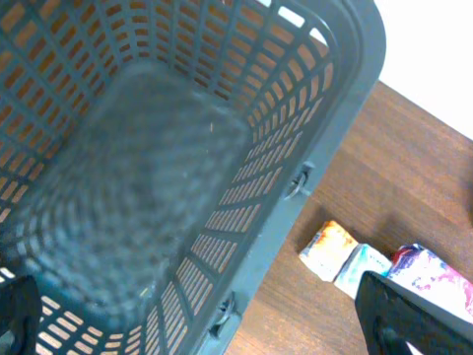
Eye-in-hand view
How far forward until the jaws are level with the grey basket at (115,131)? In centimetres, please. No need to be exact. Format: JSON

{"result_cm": 38}

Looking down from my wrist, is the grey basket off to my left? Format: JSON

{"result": true}

